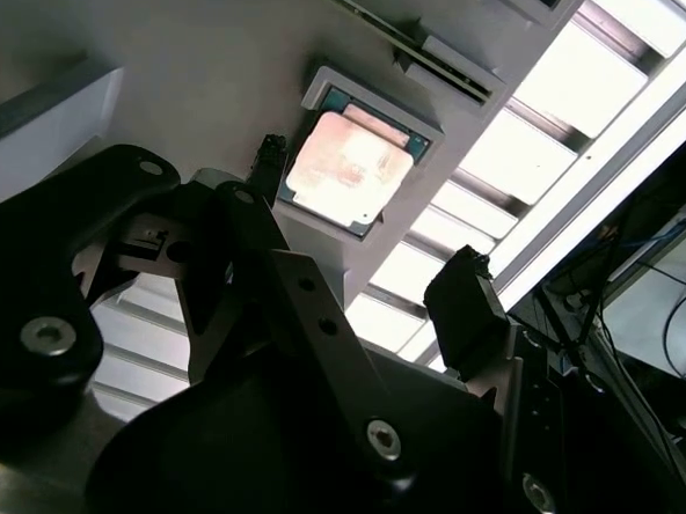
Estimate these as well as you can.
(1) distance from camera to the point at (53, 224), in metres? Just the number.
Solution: 0.075
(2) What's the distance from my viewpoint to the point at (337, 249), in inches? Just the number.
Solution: 9.1
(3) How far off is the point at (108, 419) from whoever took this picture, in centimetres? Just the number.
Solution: 6.2
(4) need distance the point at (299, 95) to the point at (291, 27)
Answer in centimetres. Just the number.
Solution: 2.6
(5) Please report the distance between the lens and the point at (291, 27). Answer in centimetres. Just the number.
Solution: 17.0
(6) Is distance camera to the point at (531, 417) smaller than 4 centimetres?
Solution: no
